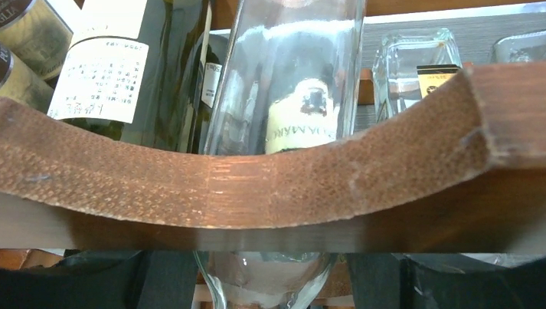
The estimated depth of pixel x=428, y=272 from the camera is 64 millimetres.
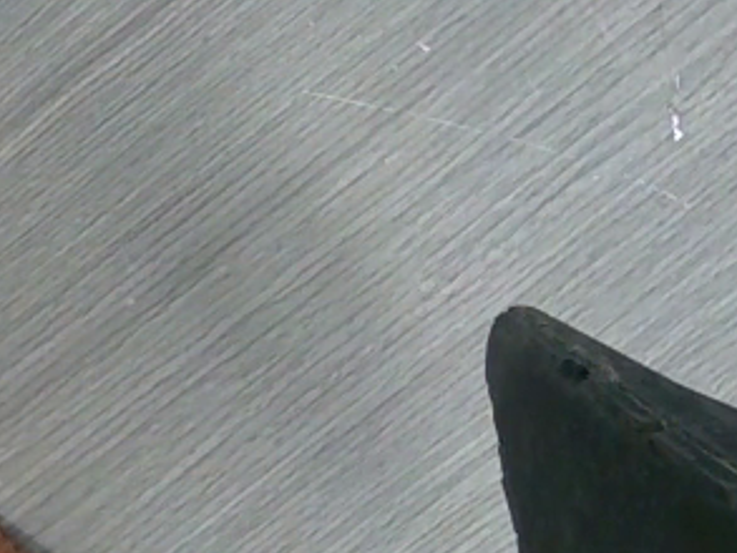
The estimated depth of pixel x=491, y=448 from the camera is 314 millimetres.
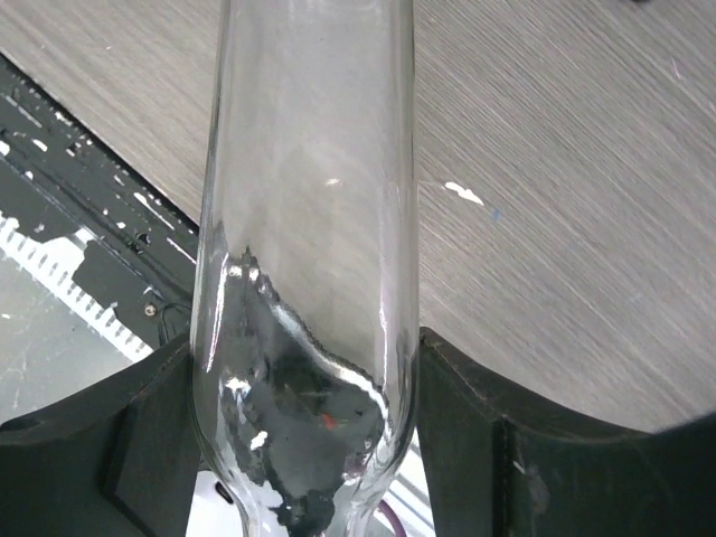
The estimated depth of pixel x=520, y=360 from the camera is 372 millimetres.
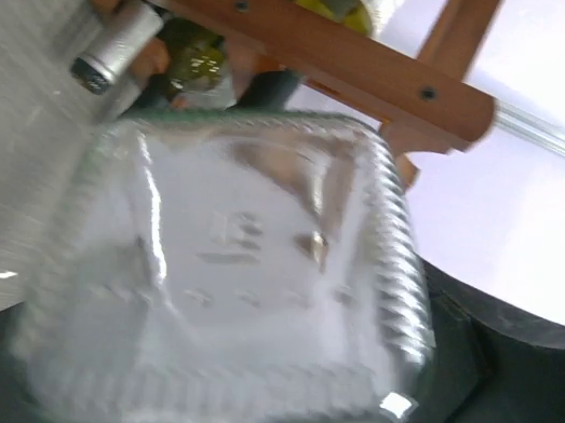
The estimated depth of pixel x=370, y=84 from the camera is 241 millimetres.
